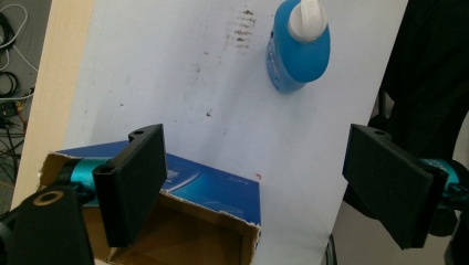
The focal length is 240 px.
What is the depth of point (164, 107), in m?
0.41
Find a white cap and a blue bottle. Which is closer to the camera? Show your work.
White cap: pixel (308, 16), depth ≈ 19.8 cm
Blue bottle: pixel (299, 46), depth ≈ 22.7 cm
Depths: 19.8 < 22.7
Answer: white cap
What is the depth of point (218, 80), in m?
0.40
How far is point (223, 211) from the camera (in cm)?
25.3
